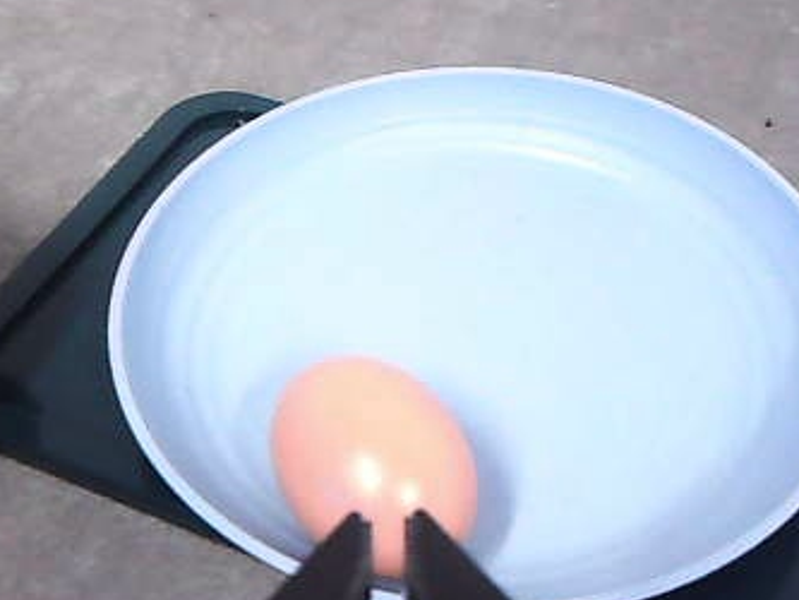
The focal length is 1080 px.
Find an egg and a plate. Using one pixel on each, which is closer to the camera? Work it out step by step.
Egg: pixel (365, 440), depth ~ 24.1 cm
Plate: pixel (627, 303), depth ~ 31.5 cm
Comparison: 24.1 < 31.5
Closer to the camera: egg
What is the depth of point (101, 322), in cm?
32.3
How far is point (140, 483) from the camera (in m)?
0.280
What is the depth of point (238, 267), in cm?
32.3
